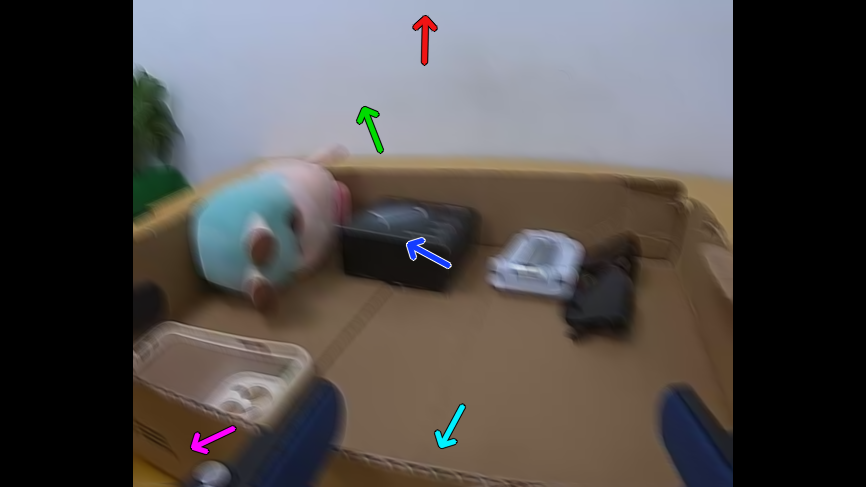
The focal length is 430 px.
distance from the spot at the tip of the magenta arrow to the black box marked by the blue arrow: 9.3 inches.
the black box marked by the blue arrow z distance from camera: 13.7 inches.
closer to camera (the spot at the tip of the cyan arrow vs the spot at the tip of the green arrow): The spot at the tip of the cyan arrow.
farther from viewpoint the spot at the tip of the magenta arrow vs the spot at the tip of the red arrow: The spot at the tip of the red arrow.
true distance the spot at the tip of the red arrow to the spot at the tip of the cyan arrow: 33.9 inches.
